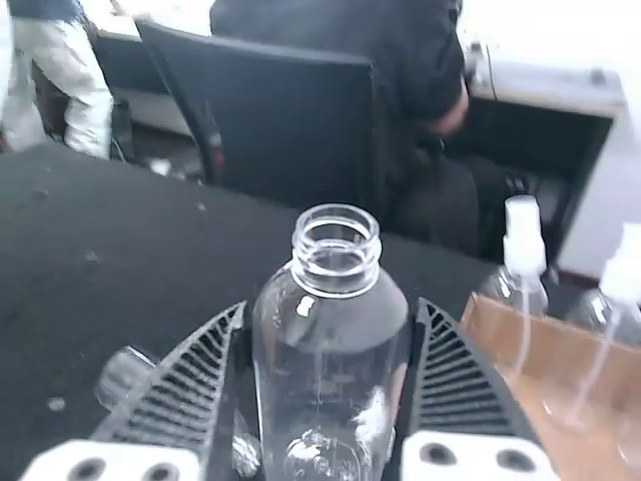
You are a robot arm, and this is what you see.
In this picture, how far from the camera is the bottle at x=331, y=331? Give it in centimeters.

11.3cm.

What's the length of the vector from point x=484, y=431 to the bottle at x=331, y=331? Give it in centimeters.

4.1cm.

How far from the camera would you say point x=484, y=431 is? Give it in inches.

3.4in.

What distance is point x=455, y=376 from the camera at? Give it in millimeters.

100mm.

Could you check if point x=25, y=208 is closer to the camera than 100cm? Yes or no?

Yes.

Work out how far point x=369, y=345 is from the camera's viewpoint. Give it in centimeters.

11.3cm.

